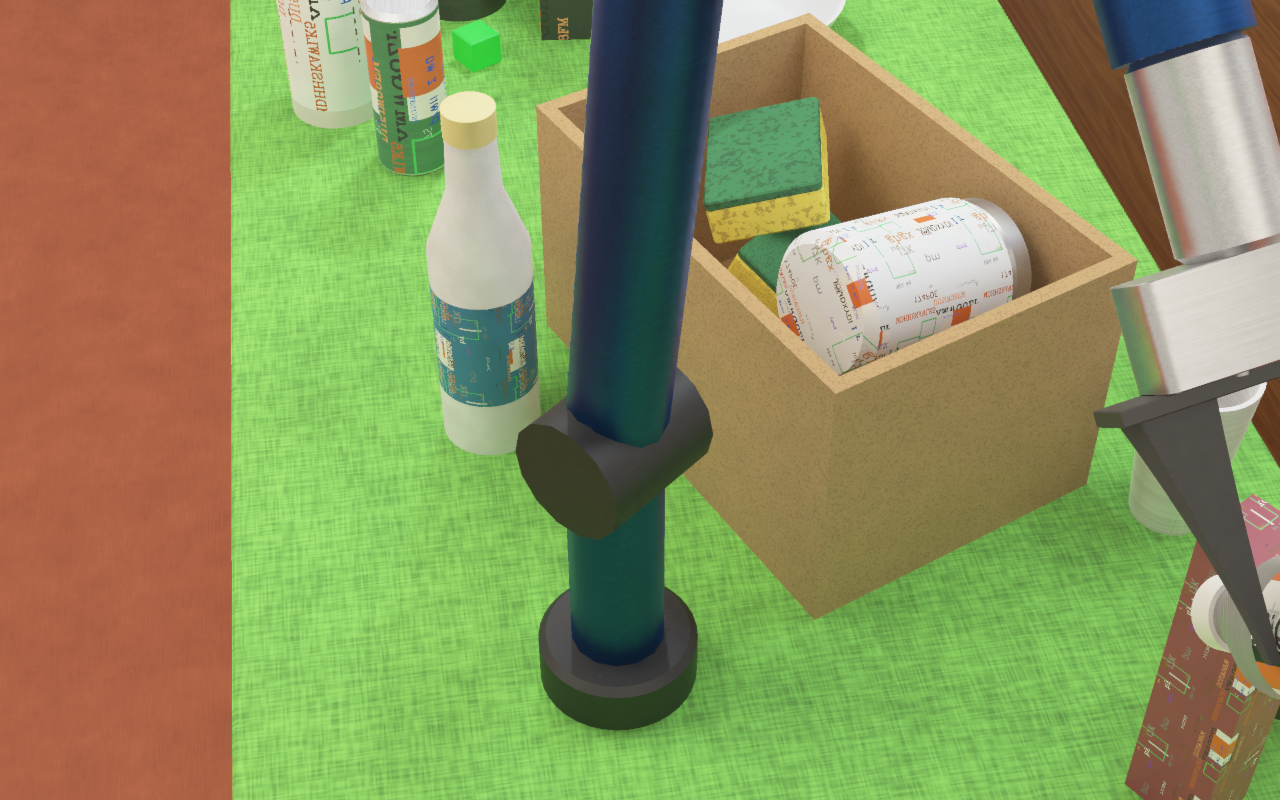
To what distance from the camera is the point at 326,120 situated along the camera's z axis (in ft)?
4.49

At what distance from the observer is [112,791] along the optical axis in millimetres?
1911

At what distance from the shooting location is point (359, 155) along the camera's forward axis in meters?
1.35

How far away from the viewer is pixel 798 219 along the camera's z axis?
3.482 ft

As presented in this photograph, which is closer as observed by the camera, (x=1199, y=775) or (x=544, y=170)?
(x=1199, y=775)

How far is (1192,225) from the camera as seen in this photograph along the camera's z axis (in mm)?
609

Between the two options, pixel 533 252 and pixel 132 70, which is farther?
pixel 132 70

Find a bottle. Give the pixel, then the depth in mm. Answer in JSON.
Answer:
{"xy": [481, 288], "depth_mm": 1025}

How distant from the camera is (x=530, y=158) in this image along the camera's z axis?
1342 millimetres

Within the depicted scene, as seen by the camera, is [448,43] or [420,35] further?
[448,43]

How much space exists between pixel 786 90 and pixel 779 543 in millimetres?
325

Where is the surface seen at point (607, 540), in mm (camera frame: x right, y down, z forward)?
(-16, 68, 884)

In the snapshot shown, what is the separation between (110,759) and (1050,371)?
1.29 metres

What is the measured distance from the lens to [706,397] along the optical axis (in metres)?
1.03

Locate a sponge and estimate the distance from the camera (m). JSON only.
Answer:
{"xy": [766, 171], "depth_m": 1.071}

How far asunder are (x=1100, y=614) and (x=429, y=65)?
58.9 cm

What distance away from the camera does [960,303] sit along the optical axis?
991 mm

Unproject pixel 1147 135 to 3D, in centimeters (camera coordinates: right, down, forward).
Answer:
(17.1, -8.9, 61.6)

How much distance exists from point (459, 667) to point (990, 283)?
0.36 meters
